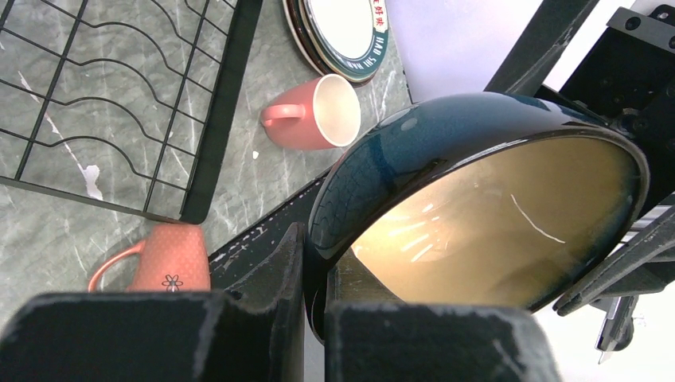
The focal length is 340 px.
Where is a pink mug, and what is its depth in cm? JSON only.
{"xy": [310, 119], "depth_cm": 36.6}
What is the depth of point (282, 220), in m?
0.46
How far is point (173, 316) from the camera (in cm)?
3.3
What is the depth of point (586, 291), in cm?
13.0
